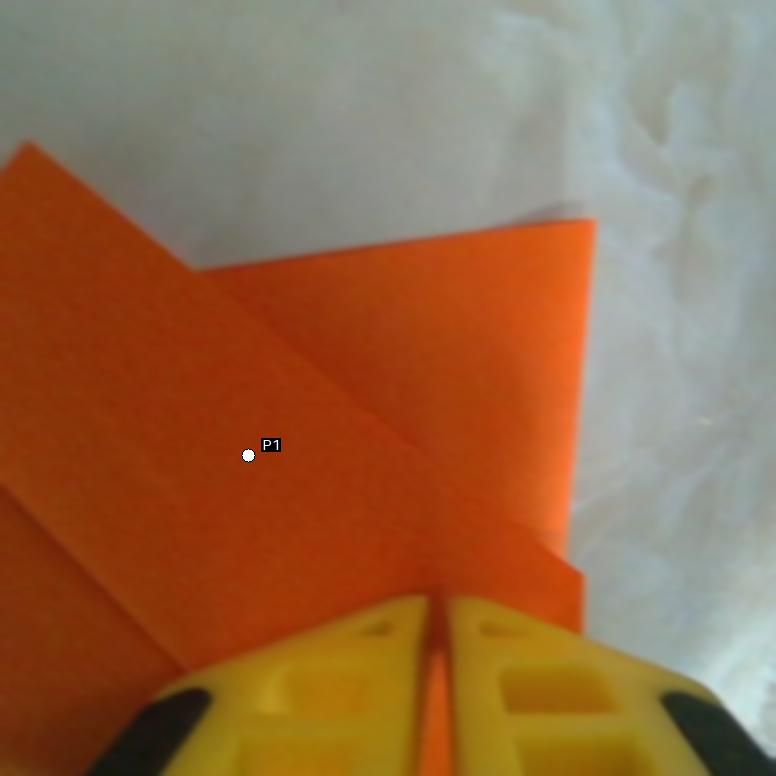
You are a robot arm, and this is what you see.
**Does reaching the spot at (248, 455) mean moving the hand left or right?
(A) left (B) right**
(A)

